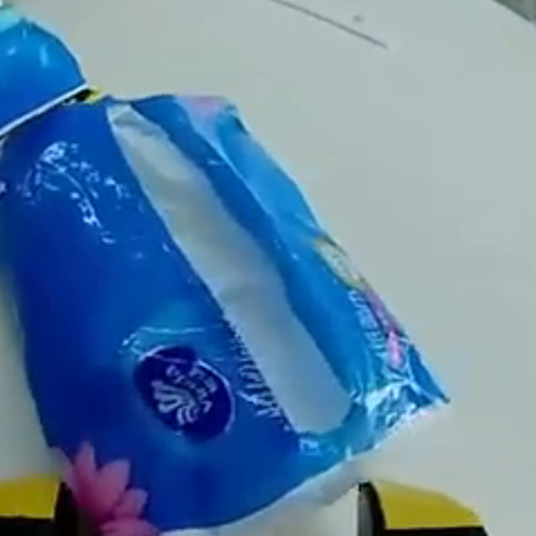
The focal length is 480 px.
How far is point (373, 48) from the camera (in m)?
0.35
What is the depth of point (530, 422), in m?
0.16
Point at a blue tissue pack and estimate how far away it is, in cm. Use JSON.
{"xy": [198, 324], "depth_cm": 9.1}
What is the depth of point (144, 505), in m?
0.08
